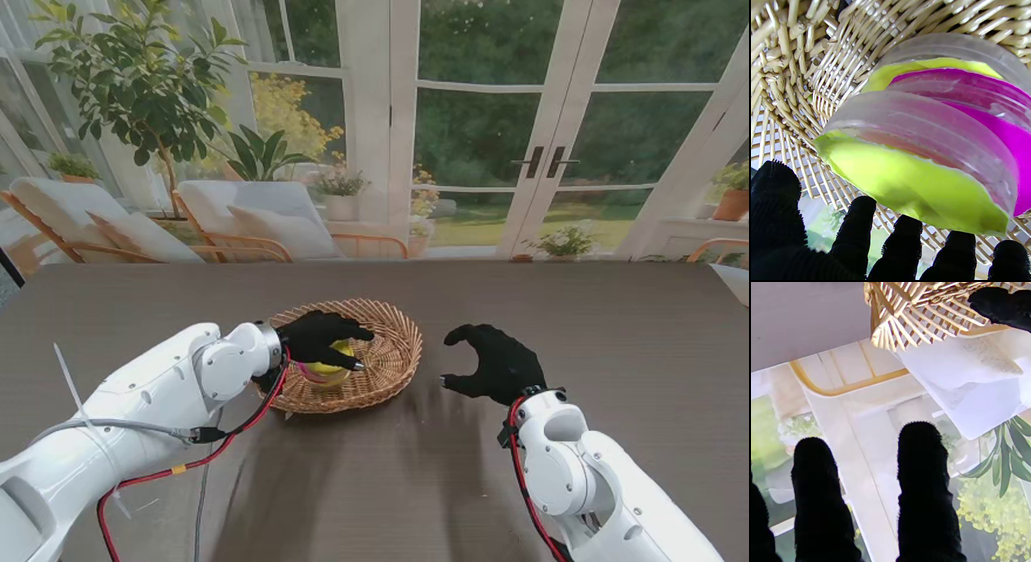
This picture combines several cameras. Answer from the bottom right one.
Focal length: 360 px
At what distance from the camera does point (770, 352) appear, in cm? About 41.9 centimeters.
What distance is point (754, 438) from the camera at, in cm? Around 46.9 centimeters.
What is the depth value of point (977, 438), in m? 0.627 meters.
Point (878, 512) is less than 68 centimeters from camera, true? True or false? true
